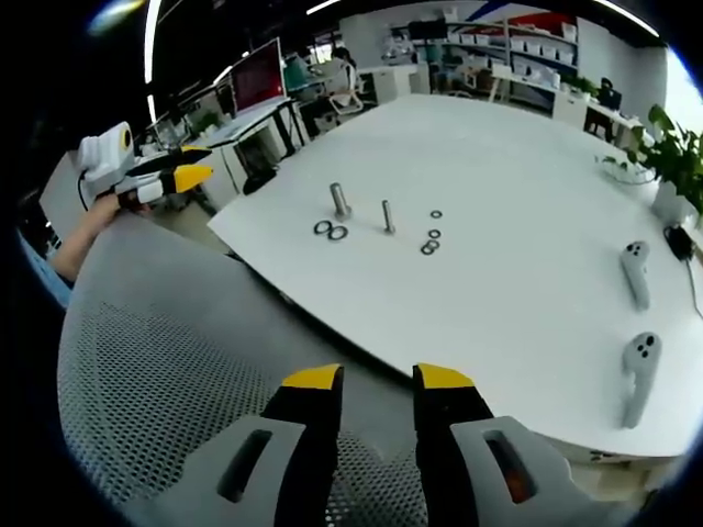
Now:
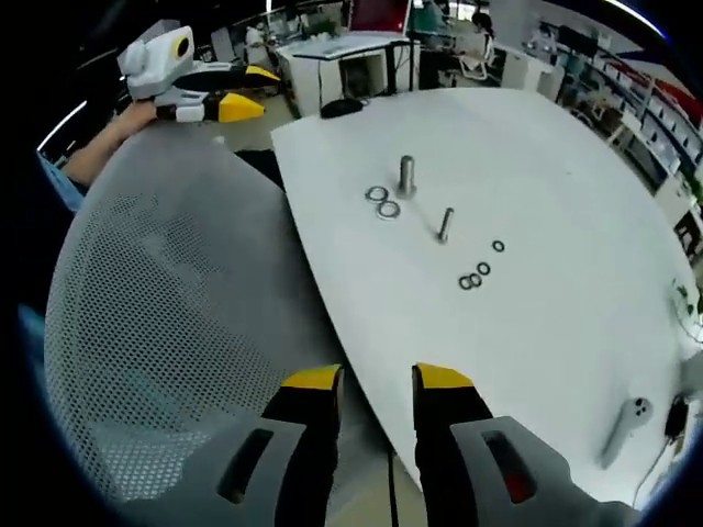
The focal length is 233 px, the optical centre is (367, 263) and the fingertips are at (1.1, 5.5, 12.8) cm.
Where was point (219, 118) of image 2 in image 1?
[176, 188]
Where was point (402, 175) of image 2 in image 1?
[336, 201]
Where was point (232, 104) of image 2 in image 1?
[184, 173]
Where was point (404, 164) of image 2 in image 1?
[334, 191]
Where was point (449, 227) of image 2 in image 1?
[391, 217]
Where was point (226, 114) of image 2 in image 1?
[181, 183]
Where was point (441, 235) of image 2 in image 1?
[388, 229]
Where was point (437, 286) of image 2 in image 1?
[402, 265]
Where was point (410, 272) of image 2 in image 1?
[379, 266]
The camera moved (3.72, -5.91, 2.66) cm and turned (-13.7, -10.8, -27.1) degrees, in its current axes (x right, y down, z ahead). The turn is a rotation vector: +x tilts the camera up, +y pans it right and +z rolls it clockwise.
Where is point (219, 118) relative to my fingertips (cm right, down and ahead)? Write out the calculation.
In image 1: (176, 188)
Lens distortion: significant, but it mostly cancels in the depth
With the camera's turn undone = (176, 188) rotated by (13.7, 10.8, 27.1) degrees = (284, 59)
Disparity in x = 284 - 219 = 65 px
Pixels from centre = 284 - 367 = -83 px
Depth = (focal length × move right - pixels from centre × move ahead) / disparity = (233 × 3.72 - (-83) × 2.66) / 65 = (866.76 - (-220.78)) / 65 = 1087.54 / 65 = 16.7 cm
Right of the camera ≈ -15.3 cm
Down from the camera ≈ -15.0 cm
From the fingertips = (right, down, depth) - fingertips = (-15.3, -15.0, 16.7) - (1.1, 5.5, 12.8) = (-16.4, -20.5, 3.9) cm
Between the fingers? no
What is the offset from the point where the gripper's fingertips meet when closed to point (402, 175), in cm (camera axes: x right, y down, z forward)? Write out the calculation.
In image 1: (336, 201)
Lens distortion: small
With the camera's turn undone = (336, 201) rotated by (13.7, 10.8, 27.1) degrees = (427, 140)
Disparity in y = 140 - 175 = -35 px
Pixels from centre = 140 - 263 = -123 px
Depth = (focal length × move down - pixels from centre × move ahead) / disparity = (233 × (-5.91) - (-123) × 2.66) / (-35) = (-1377.03 - (-327.18)) / (-35) = -1049.85 / (-35) = 30.0 cm
Right of the camera ≈ 4.7 cm
Down from the camera ≈ -12.1 cm
From the fingertips = (right, down, depth) - fingertips = (4.7, -12.1, 30.0) - (1.1, 5.5, 12.8) = (3.6, -17.6, 17.2) cm
Between the fingers? no
